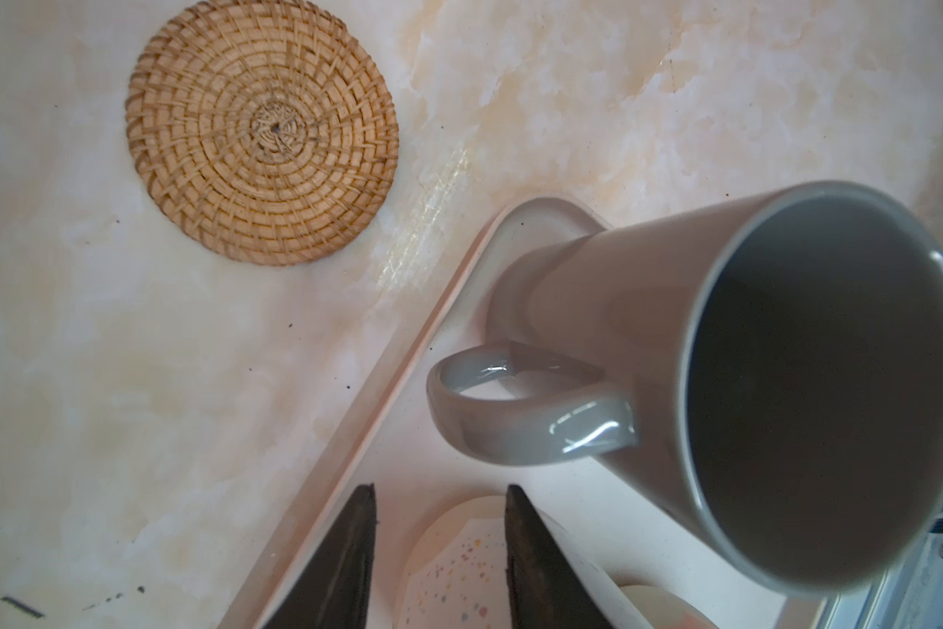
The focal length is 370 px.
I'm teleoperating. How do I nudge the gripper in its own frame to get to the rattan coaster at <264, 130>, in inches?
Left: 2.8 in, up: 2.9 in and forward: 4.3 in.
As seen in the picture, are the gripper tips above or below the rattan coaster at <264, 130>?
Below.
